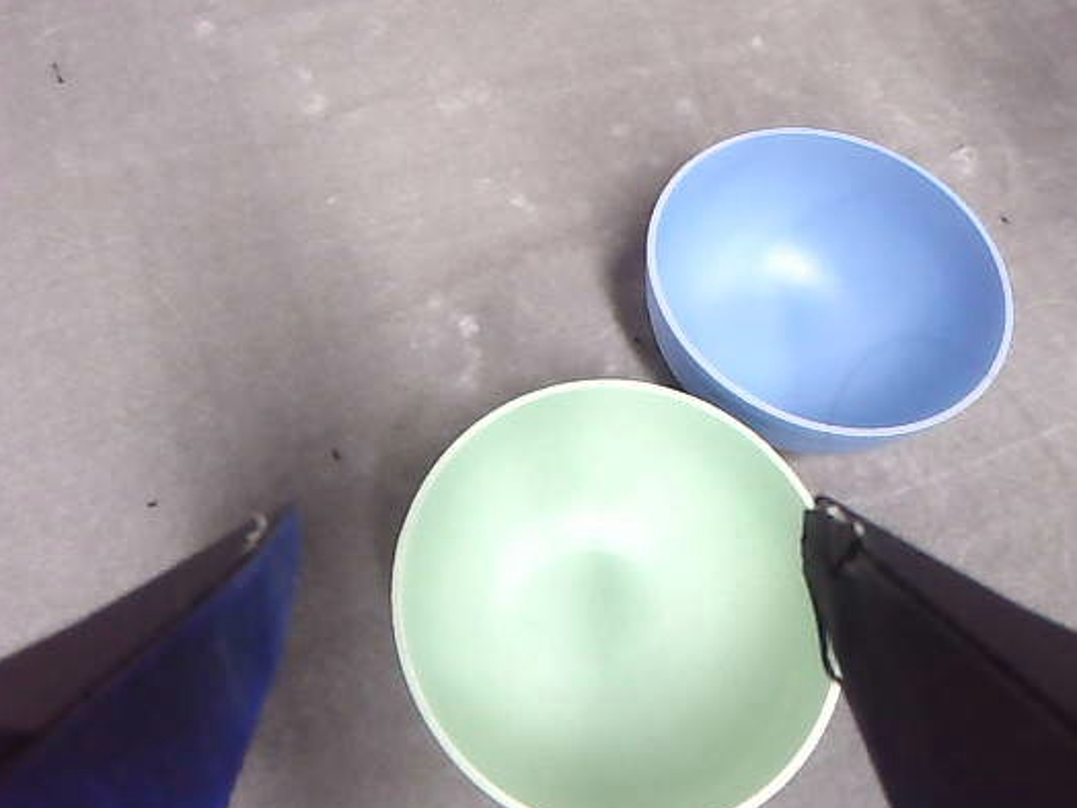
Of two statements, 'the blue bowl at pixel (833, 301) is left of the centre' and 'the blue bowl at pixel (833, 301) is right of the centre', which is false, the first or the second?
A. the first
B. the second
A.
Suppose the blue bowl at pixel (833, 301) gets flicked horizontally so it leaves the picture as soon as possible. Does it go right or left?
A. left
B. right
B.
